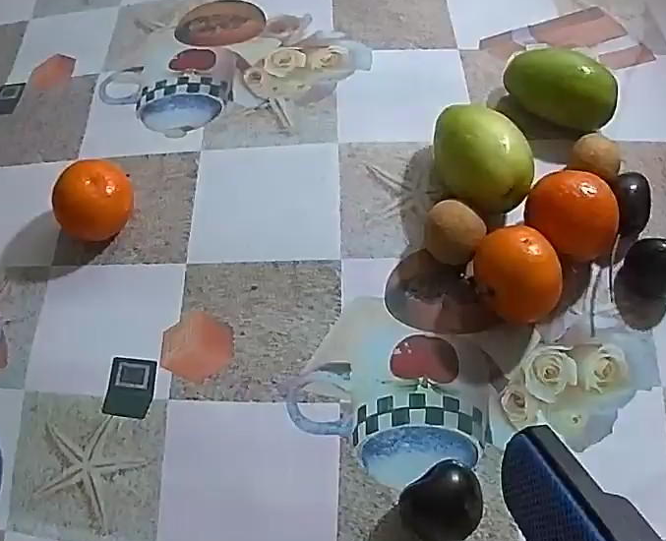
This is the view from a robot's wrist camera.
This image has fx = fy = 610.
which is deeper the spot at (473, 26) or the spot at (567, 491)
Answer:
the spot at (473, 26)
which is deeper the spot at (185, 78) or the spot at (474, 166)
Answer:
the spot at (185, 78)
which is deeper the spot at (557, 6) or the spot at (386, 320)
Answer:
the spot at (557, 6)
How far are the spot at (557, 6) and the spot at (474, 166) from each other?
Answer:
16.0 centimetres
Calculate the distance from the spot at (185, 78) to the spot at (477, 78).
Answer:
15.5 centimetres
